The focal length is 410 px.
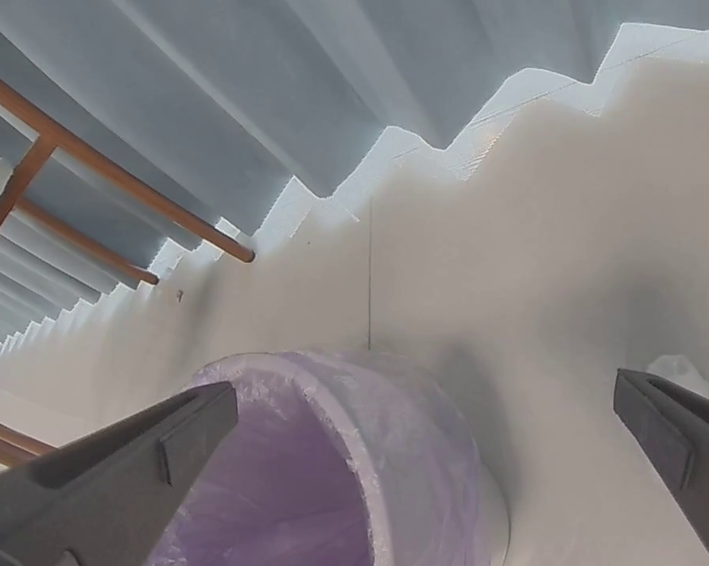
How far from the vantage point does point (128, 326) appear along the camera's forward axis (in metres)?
0.95

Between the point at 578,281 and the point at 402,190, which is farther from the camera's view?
the point at 402,190

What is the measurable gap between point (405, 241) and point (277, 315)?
23.7 centimetres

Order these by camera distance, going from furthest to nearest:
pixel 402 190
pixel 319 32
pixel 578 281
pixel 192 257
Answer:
pixel 192 257
pixel 402 190
pixel 319 32
pixel 578 281

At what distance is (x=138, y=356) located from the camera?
0.87m

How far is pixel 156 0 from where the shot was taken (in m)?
0.37

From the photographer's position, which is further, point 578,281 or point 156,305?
point 156,305

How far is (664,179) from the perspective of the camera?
0.36m

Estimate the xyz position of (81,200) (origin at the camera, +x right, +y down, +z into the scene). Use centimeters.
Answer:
(-56.3, -14.1, 76.9)

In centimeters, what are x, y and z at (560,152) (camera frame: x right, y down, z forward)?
(26.3, -16.2, 46.4)

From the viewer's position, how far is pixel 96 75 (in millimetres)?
475

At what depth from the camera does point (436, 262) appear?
0.52 metres

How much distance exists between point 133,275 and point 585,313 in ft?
3.00

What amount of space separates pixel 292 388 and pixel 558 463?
0.850 ft

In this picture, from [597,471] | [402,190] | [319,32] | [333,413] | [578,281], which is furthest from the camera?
[402,190]

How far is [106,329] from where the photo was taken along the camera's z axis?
102.8 centimetres

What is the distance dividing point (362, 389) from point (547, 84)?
526 millimetres

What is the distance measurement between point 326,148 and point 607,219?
1.315ft

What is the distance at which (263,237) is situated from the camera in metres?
0.77

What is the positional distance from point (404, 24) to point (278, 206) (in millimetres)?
430

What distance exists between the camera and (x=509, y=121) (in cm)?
53.6

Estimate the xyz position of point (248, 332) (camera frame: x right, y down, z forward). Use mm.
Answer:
(-172, 82, 682)

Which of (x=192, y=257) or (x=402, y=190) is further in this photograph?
(x=192, y=257)
